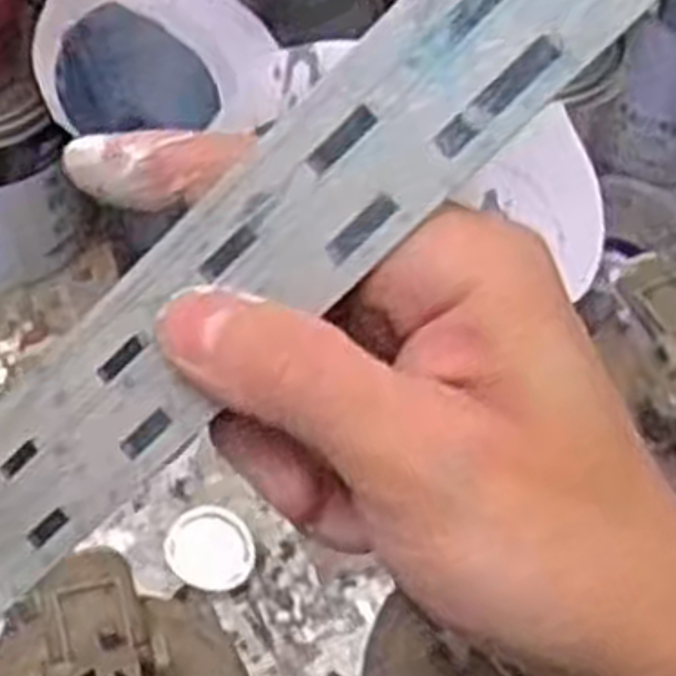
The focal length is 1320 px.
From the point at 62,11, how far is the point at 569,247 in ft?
0.91

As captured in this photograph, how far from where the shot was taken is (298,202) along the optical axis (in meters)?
0.25

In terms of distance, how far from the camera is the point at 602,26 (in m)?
0.24

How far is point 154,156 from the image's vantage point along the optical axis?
0.821 ft

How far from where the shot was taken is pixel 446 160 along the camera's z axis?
0.24 metres

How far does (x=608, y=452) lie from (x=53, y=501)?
109mm

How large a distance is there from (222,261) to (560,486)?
0.248 ft

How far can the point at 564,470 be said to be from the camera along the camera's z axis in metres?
0.24

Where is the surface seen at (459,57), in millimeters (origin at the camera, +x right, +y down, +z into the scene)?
(22, -51, 242)

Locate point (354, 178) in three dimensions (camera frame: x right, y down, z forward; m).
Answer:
(0.003, -0.030, 0.247)

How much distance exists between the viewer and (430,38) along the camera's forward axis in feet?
0.80

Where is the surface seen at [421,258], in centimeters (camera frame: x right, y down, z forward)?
(1.5, -1.5, 24.8)

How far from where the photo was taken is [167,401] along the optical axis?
259 mm

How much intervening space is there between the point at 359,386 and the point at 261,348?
0.74 inches

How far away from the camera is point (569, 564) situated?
0.24 m

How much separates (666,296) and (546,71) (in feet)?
1.20

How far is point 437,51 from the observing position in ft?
0.80
